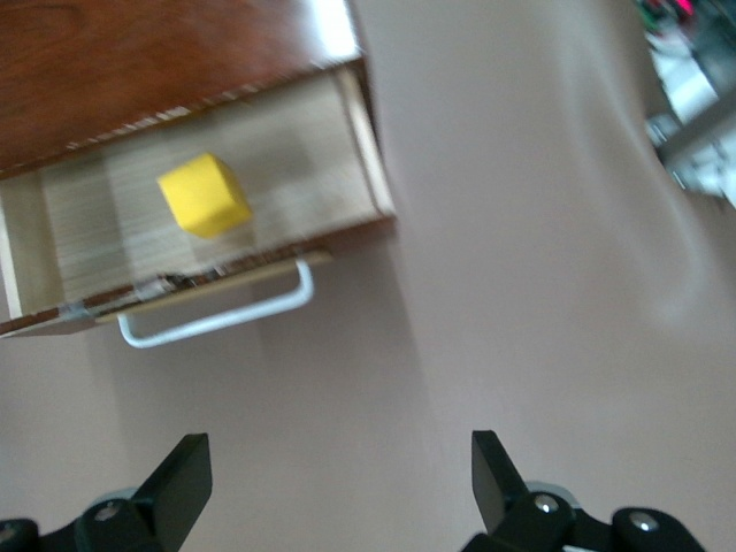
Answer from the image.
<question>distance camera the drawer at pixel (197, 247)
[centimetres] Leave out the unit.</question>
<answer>40.3</answer>
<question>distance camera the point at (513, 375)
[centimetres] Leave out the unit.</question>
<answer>47.5</answer>
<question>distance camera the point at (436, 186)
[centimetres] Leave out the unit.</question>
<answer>51.0</answer>
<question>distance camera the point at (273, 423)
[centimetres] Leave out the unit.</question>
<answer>48.8</answer>
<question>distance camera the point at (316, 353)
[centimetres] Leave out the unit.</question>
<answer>49.5</answer>
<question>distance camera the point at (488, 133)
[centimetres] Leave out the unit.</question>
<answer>51.4</answer>
